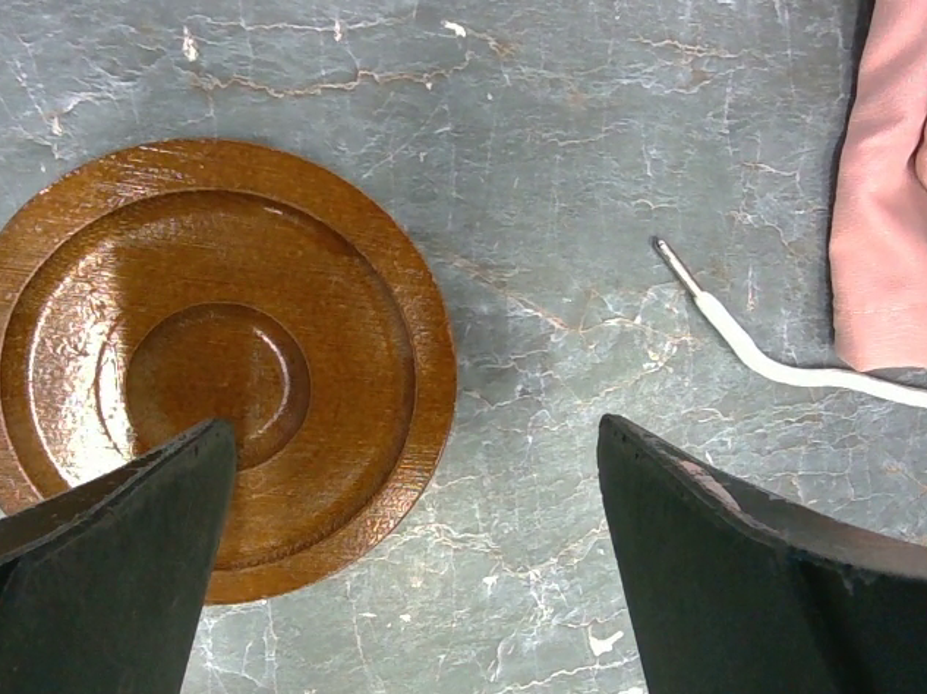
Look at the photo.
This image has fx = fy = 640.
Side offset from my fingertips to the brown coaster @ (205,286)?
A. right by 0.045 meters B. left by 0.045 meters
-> B. left by 0.045 meters
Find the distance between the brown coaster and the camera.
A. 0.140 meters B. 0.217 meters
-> A. 0.140 meters
